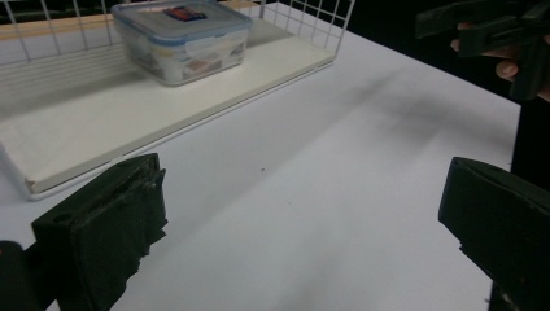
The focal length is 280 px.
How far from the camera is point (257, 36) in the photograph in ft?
1.355

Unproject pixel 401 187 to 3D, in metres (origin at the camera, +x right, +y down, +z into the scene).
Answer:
(0.114, 0.028, 0.254)

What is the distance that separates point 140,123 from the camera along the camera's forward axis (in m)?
0.232

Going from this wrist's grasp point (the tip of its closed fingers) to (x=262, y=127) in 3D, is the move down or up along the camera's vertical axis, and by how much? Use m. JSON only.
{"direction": "up", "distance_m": 0.030}

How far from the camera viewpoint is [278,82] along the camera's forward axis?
33.8 cm

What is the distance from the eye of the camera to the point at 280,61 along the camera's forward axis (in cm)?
36.8

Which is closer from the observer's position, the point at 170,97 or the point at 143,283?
the point at 143,283

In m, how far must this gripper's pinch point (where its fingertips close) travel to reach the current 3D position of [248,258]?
0.095

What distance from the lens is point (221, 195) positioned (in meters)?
0.211

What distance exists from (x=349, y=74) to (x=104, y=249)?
40.7 cm

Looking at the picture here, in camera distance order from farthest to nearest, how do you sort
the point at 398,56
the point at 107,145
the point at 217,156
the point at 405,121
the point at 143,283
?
1. the point at 398,56
2. the point at 405,121
3. the point at 217,156
4. the point at 107,145
5. the point at 143,283

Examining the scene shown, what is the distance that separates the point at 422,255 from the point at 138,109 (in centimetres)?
25.6

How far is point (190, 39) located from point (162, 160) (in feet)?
0.366

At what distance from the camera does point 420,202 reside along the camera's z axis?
244mm

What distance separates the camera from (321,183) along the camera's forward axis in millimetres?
239

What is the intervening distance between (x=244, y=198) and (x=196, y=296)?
0.076 metres

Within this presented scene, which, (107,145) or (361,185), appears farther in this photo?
(361,185)

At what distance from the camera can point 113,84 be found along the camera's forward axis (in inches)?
10.38

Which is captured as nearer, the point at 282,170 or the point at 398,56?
the point at 282,170

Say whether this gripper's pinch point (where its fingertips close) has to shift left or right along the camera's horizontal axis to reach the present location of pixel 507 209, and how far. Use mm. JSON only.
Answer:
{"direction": "right", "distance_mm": 48}

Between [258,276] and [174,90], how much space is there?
0.639 ft

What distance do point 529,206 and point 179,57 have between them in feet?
0.861

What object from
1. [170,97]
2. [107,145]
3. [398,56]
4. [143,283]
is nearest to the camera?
[143,283]

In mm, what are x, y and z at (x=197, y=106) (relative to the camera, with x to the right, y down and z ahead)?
(-72, -46, 263)

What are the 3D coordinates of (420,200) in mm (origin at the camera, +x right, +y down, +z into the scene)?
(128, 39, 245)

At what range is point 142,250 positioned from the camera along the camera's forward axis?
0.244 feet

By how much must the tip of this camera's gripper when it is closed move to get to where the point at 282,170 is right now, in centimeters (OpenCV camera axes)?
(-0.4, 1.1, 13.1)
